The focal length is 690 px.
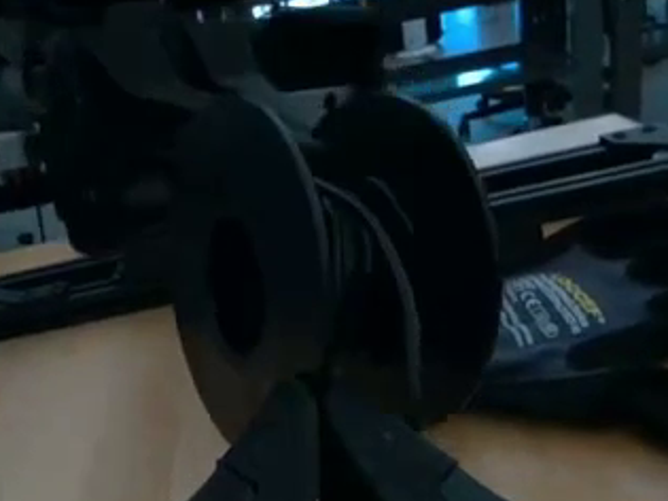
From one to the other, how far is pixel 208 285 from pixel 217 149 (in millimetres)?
30

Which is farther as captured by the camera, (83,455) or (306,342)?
(83,455)

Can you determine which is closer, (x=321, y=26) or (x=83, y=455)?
(x=321, y=26)

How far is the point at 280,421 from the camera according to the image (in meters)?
0.086

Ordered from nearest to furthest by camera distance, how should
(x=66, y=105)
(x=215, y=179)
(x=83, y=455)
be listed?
(x=215, y=179) < (x=66, y=105) < (x=83, y=455)

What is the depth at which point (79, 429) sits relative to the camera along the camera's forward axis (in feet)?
1.114

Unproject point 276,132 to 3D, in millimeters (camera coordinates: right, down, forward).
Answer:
(-11, -22, 130)

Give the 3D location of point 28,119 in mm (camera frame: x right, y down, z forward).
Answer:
(-85, -36, 183)

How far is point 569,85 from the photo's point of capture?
2261 millimetres

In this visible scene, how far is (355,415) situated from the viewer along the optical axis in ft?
0.292

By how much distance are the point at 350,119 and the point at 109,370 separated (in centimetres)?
28.9

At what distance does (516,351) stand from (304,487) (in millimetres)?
251

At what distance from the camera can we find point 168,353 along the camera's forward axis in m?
0.393

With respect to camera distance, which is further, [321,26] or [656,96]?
[656,96]

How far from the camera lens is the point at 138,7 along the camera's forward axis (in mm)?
188

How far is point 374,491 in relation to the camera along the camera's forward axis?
70 mm

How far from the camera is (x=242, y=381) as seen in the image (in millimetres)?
145

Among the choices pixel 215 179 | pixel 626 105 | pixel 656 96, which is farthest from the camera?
pixel 656 96

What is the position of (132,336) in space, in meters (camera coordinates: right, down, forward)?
(-0.128, 0.054, 0.420)

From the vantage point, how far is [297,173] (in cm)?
12.5

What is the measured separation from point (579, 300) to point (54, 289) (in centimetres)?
32.8

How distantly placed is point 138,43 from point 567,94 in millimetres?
2284

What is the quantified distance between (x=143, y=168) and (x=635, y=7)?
222.4 cm
